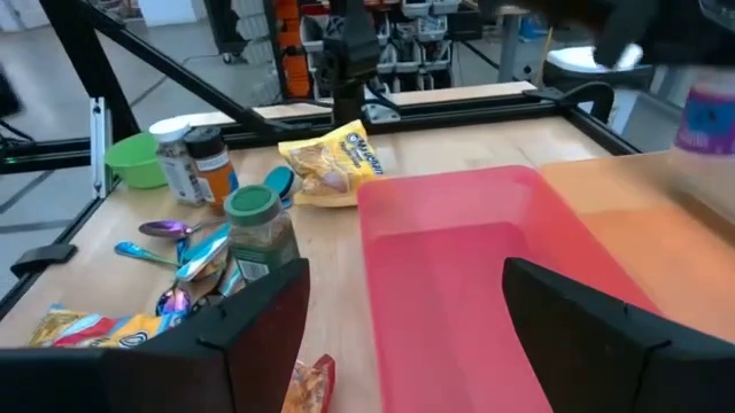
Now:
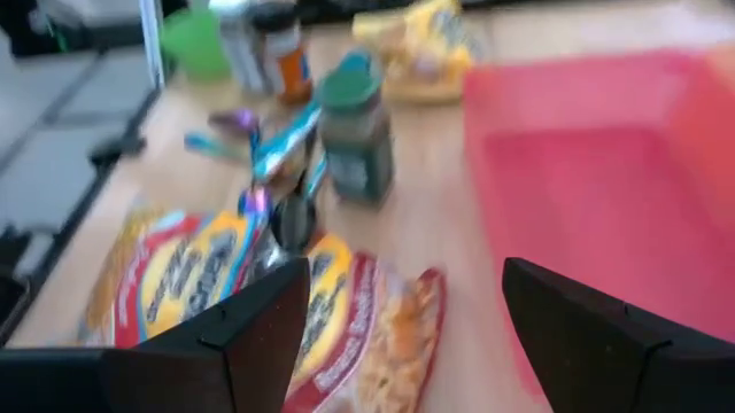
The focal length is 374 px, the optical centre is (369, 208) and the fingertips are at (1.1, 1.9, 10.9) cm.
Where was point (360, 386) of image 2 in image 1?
out of view
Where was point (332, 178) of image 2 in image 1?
[244, 278]
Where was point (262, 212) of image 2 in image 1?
[178, 311]
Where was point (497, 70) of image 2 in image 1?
[385, 183]
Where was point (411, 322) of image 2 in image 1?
[298, 407]
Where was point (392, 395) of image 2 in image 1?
out of view
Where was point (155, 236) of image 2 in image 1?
[67, 338]
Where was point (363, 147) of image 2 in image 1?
[265, 251]
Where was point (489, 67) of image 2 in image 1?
[379, 180]
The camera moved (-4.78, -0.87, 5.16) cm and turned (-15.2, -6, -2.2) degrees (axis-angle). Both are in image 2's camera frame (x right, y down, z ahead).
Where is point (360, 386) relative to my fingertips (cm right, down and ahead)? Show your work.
Match in image 1: out of view, so can't triangulate
Depth by eye: about 19.5 cm
Right of the camera = (x - centre x) * depth / focal length = (360 - 369) * 19.5 / 374 = -0.5 cm
Down from the camera = (y - centre y) * depth / focal length = (386 - 208) * 19.5 / 374 = 9.3 cm
Offset = (right, down, depth) - fingertips = (-0.5, 9.3, 19.5) - (1.1, 1.9, 10.9) = (-1.6, 7.4, 8.6) cm
Between the fingers? no
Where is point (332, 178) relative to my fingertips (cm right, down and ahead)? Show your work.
Match in image 1: (244, 278)
Lens distortion: small
Without the rotation = (244, 278) rotated by (15.2, 6, 2.2) degrees = (287, 173)
Parallax in x = 287 - 332 = -45 px
Pixels from centre = 287 - 369 = -82 px
Depth = (focal length * move right - pixels from centre * move ahead) / parallax = (374 * (-4.78) - (-82) * 5.16) / (-45) = (-1787.72 - (-423.12)) / (-45) = -1364.6 / (-45) = 30.3 cm
Right of the camera = (x - centre x) * depth / focal length = (332 - 369) * 30.3 / 374 = -3.0 cm
Down from the camera = (y - centre y) * depth / focal length = (178 - 208) * 30.3 / 374 = -2.4 cm
Offset = (right, down, depth) - fingertips = (-3.0, -2.4, 30.3) - (1.1, 1.9, 10.9) = (-4.1, -4.3, 19.4) cm
Between the fingers? no
